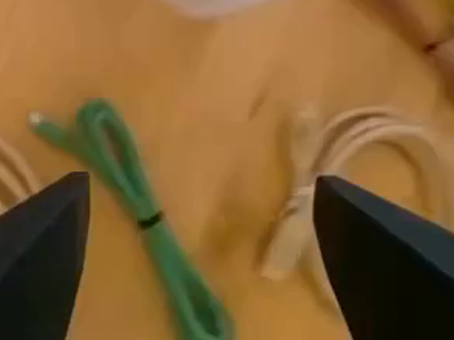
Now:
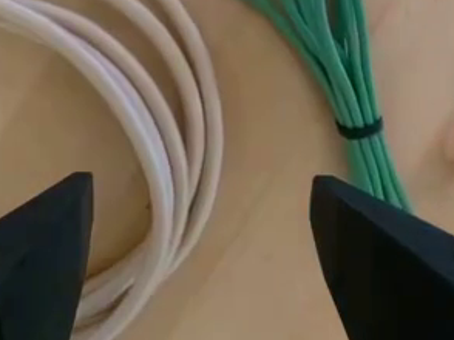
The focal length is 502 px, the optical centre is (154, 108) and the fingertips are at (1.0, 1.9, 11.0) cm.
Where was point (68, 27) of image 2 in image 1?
out of view
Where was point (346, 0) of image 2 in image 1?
[124, 141]
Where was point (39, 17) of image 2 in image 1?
out of view
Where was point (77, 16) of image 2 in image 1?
out of view
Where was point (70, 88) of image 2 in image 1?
out of view
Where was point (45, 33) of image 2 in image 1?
out of view
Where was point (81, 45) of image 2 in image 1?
out of view
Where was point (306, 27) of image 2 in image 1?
[102, 161]
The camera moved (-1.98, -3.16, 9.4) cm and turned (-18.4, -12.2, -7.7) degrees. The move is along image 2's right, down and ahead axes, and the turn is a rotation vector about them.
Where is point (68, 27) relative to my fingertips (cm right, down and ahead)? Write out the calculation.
Match in image 1: out of view, so can't triangulate
Depth by eye ≈ 15.3 cm
Right of the camera = (x - centre x) * depth / focal length = (68 - 154) * 15.3 / 502 = -2.6 cm
Down from the camera = (y - centre y) * depth / focal length = (27 - 108) * 15.3 / 502 = -2.5 cm
Offset = (right, down, depth) - fingertips = (-2.6, -2.5, 15.3) - (1.0, 1.9, 11.0) = (-3.6, -4.4, 4.3) cm
Would closing now pinch that exact spot? no
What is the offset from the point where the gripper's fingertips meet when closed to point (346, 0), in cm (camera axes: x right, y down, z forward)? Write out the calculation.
Match in image 1: (124, 141)
Lens distortion: small
Corrected for the turn = (124, 141) rotated by (18.4, 12.2, 7.7) degrees = (240, -21)
Parallax in x = 240 - 346 = -106 px
Pixels from centre = 240 - 154 = 86 px
Depth = (focal length * move right - pixels from centre * move ahead) / parallax = (502 * (-1.98) - 86 * 9.4) / (-106) = (-993.96 - 808.4) / (-106) = -1802.36 / (-106) = 17.0 cm
Right of the camera = (x - centre x) * depth / focal length = (346 - 154) * 17.0 / 502 = 6.5 cm
Down from the camera = (y - centre y) * depth / focal length = (0 - 108) * 17.0 / 502 = -3.7 cm
Offset = (right, down, depth) - fingertips = (6.5, -3.7, 17.0) - (1.0, 1.9, 11.0) = (5.5, -5.6, 6.0) cm
Would closing now pinch that exact spot? no
